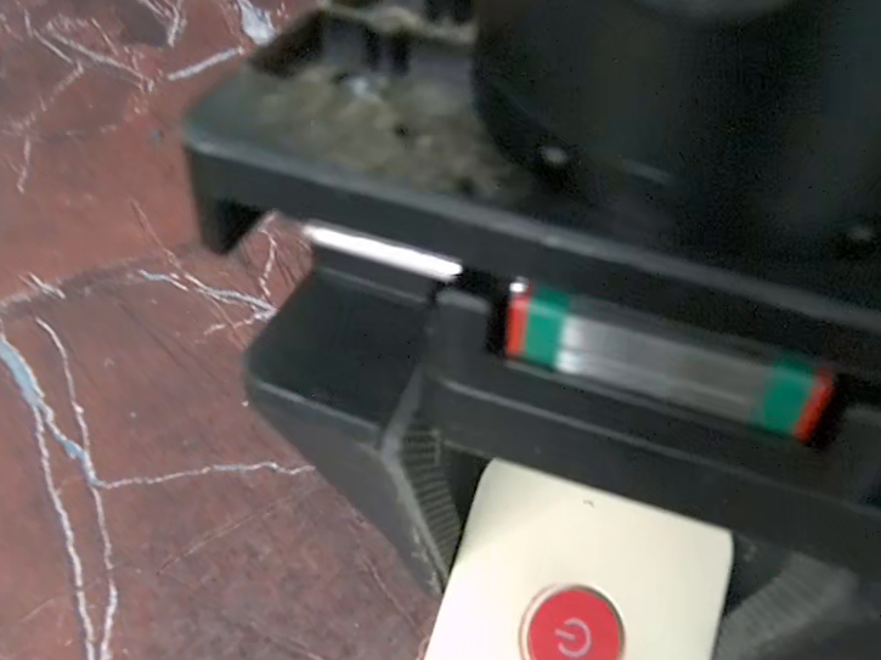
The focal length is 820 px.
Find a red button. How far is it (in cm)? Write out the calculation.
Position in the image: (570, 621)
Edge pixels: (526, 640), (622, 640)
Span in the image = 622 − 526 = 96 px
Actual span ≈ 1.6 cm
Depth = focal length × actual span / span in the image = 820 × 1.6 / 96 = 13.7 cm
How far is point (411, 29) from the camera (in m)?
0.097
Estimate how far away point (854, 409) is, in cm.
7.1
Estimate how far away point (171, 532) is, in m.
0.179
